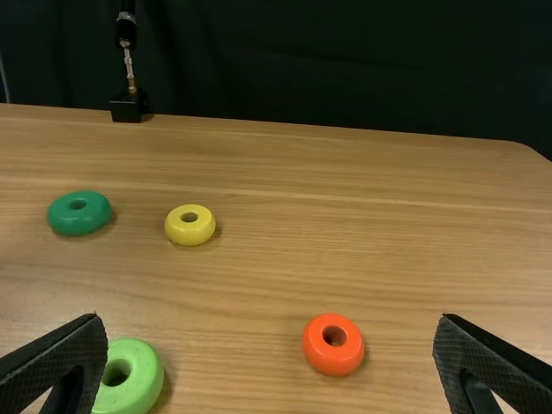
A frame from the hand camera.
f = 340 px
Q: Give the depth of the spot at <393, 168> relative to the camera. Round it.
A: around 20 in
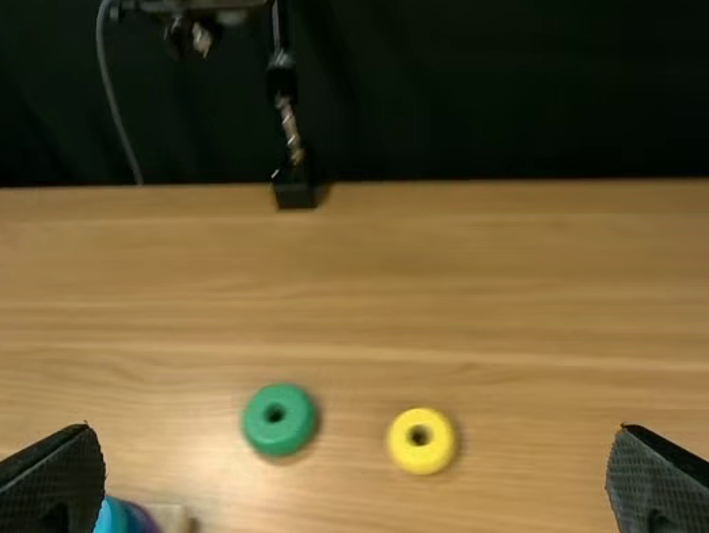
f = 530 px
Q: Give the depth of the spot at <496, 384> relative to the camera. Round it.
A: around 17 in
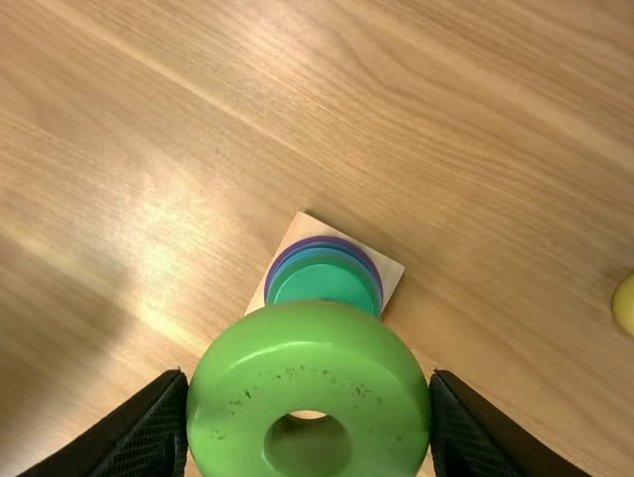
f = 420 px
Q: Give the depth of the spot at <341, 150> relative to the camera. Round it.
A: around 12 in
